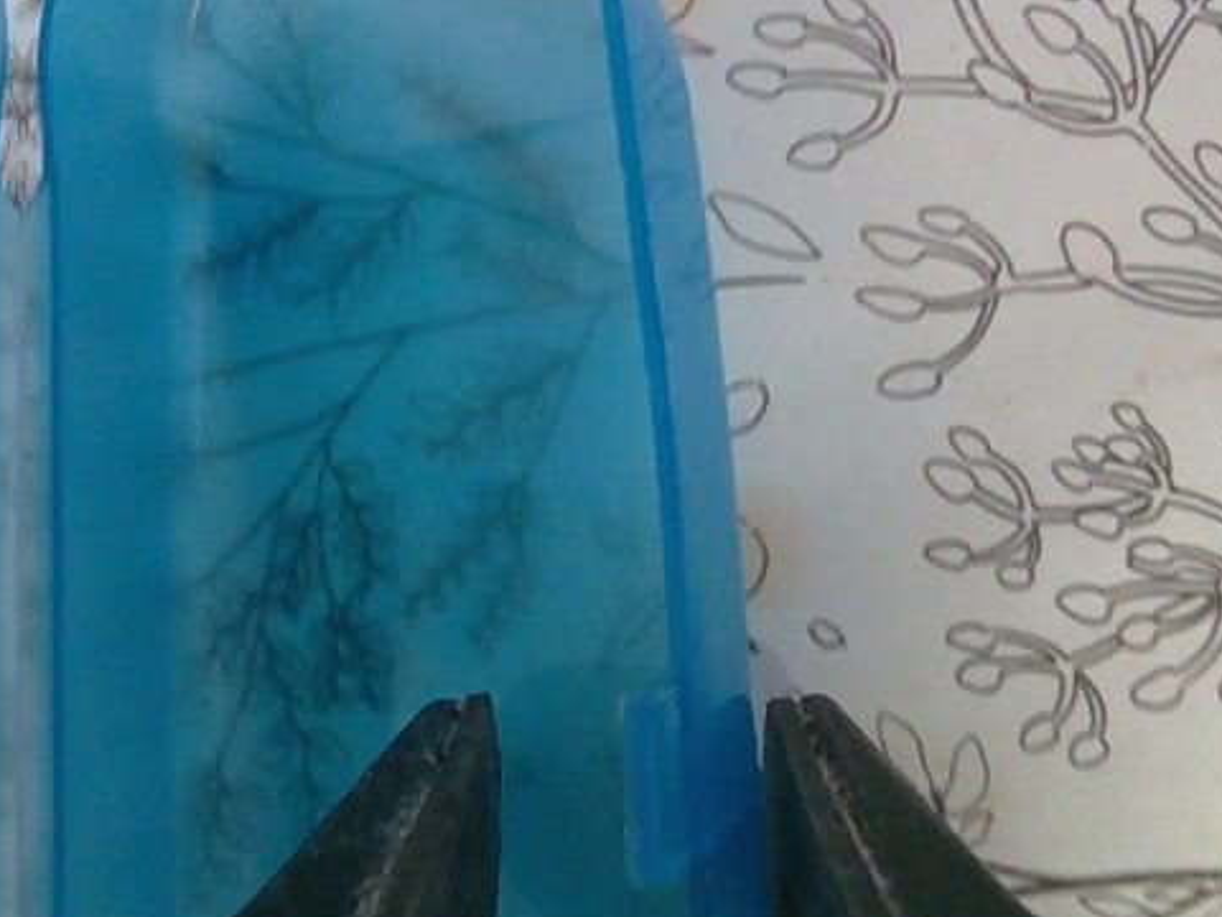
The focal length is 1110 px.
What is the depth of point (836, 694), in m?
0.098
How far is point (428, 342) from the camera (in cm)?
10.8
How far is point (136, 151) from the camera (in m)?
0.114
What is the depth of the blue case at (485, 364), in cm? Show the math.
Real size ≈ 6.7 cm
Opposite edges: (56, 371), (718, 361)
Size in pixels = sqrt((718 - 56)^2 + (371 - 361)^2) = 662 px
Distance = focal length * real size / size in pixels = 1110 * 6.7 / 662 = 11.2 cm
